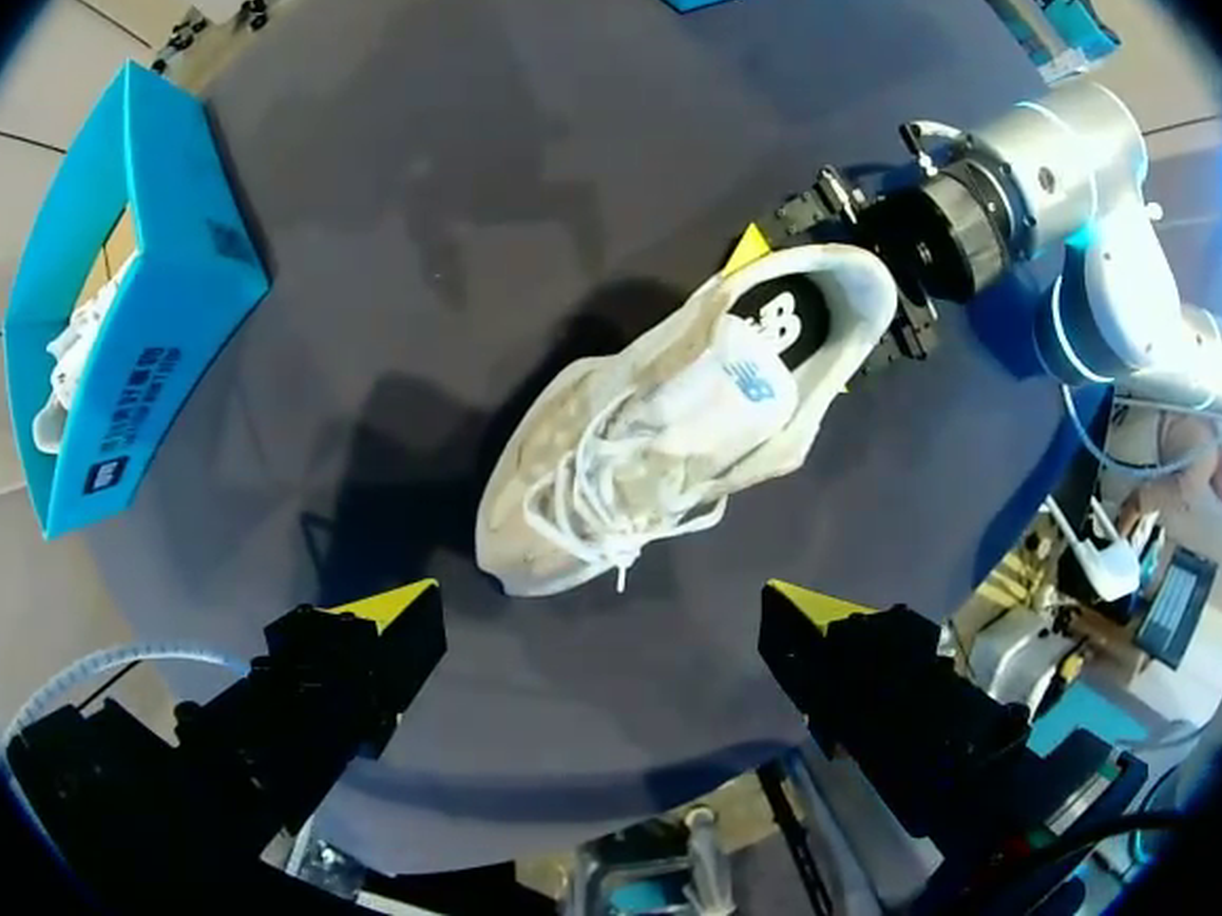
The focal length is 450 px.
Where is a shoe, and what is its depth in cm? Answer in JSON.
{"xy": [629, 456], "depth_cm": 21.8}
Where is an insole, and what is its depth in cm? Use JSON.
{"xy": [788, 309], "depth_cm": 25.6}
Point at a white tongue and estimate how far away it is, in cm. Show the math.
Location: (731, 397)
Edges: (672, 455), (774, 348)
Apparent size = √((774 - 672)² + (455 - 348)²) = 148 px
Physical size ≈ 7.2 cm
Distance = focal length · physical size / apparent size = 450 · 7.2 / 148 = 21.9 cm
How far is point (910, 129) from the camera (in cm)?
18.7
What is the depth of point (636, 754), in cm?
33.6
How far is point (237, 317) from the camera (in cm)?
26.2
